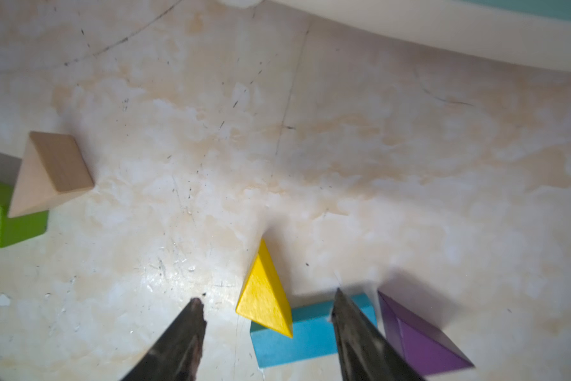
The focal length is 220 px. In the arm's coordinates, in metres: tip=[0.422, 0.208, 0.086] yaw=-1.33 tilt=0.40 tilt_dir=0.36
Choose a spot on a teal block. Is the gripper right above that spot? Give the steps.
Teal block: at (279, 349)
Going straight down, the gripper lands at: (275, 251)
Gap right in the image ≈ 0.004 m
Gap up in the image ≈ -0.065 m
Image right, in the arm's axes = (cos(yaw), sin(yaw)) = (cos(-1.33), sin(-1.33)) = (0.238, -0.971)
Image up, in the arm's axes = (-sin(yaw), cos(yaw)) = (0.971, 0.238)
Move = gap right * image right + gap up * image up = 0.004 * (0.238, -0.971) + (-0.065) * (0.971, 0.238) = (-0.062, -0.019) m
Target = tip + move = (0.422, 0.208) + (-0.062, -0.019) = (0.360, 0.189) m
Length of the move = sqrt((-0.062)^2 + (-0.019)^2) = 0.065 m
Lined up (within 0.02 m)? 0.065 >= 0.02, so no
